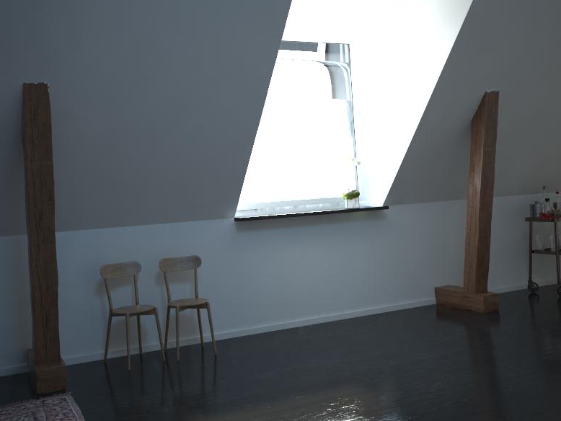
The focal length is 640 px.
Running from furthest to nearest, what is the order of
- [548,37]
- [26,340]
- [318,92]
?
[318,92]
[548,37]
[26,340]

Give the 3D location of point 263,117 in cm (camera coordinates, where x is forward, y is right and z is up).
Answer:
(2172, -58, 316)

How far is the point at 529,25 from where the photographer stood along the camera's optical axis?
16.3 feet

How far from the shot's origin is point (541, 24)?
502cm

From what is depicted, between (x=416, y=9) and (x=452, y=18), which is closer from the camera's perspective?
(x=452, y=18)

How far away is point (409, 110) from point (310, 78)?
20.7 ft

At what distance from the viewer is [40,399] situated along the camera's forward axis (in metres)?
3.78

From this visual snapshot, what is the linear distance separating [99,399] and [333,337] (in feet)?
6.23

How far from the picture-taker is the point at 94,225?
4.63 meters

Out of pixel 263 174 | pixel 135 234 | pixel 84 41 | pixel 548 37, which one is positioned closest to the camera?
pixel 84 41

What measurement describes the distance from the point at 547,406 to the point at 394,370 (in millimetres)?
986

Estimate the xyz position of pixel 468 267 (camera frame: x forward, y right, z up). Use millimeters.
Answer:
(5627, 1641, -500)

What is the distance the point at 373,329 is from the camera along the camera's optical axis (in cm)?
513

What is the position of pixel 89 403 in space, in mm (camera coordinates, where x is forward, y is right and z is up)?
(3675, -1090, -1101)

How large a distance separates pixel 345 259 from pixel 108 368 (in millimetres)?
2206

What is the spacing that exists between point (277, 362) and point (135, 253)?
1361 mm

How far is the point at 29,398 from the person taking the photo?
3.84 metres

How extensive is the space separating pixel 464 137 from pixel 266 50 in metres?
2.23

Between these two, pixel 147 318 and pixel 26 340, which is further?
pixel 147 318

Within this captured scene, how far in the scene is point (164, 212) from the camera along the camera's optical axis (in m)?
4.80

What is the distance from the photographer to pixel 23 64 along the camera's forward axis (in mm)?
3627

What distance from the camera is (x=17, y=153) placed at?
3992 millimetres

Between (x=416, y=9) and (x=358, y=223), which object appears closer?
(x=416, y=9)
